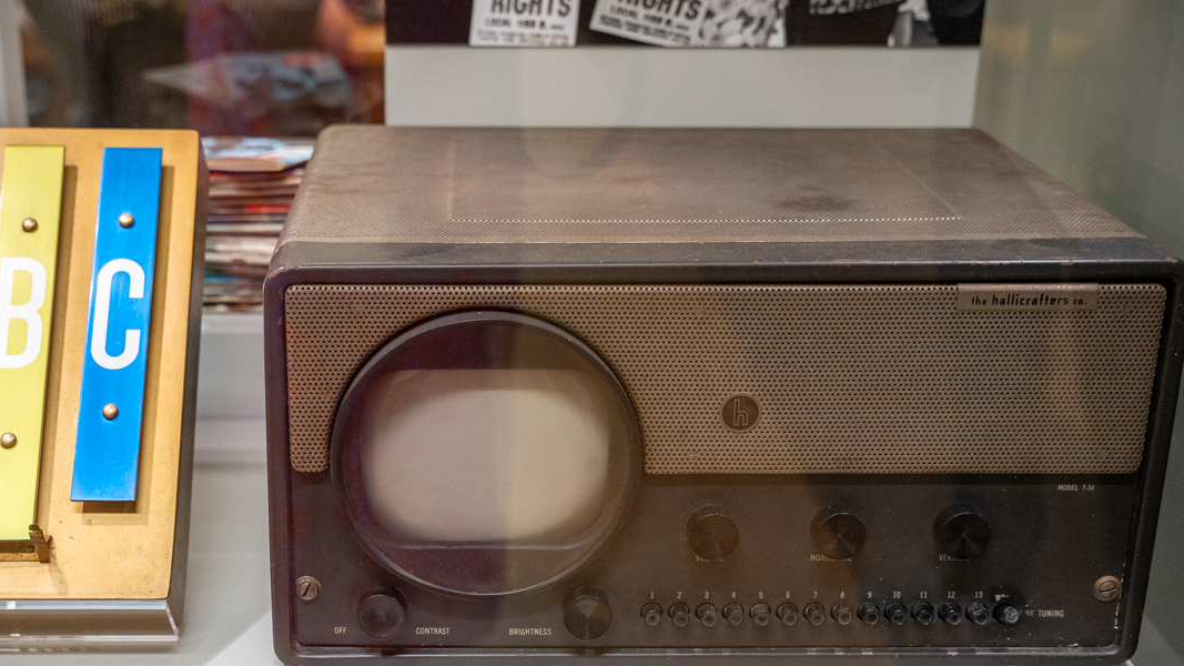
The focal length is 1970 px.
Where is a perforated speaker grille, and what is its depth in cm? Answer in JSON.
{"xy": [797, 370], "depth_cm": 112.2}
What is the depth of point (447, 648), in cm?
118.4
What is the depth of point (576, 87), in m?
1.47
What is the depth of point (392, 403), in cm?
113.2
